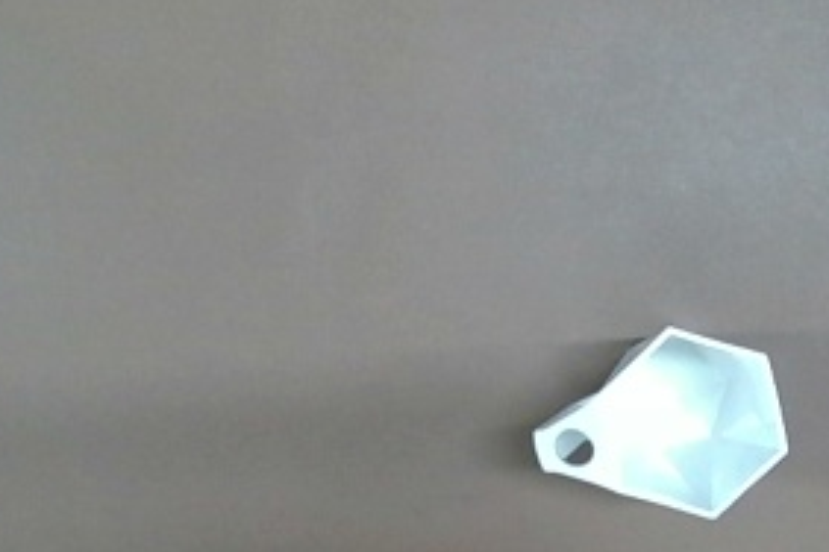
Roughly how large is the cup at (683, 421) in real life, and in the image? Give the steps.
Actual span ≈ 9.8 cm
Opposite edges: (590, 395), (785, 450)
Span in pixels = sqrt((785 - 590)^2 + (450 - 395)^2) = 203 px
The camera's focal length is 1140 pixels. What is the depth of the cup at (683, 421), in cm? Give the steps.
Depth = focal length * actual span / span in pixels = 1140 * 9.8 / 203 = 55.0 cm
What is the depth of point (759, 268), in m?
0.583
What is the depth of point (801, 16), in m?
0.561
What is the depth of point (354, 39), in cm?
56.5
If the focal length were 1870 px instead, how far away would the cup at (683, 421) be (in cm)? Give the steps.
Depth = focal length * actual span / span in pixels = 1870 * 9.8 / 203 = 90.3 cm
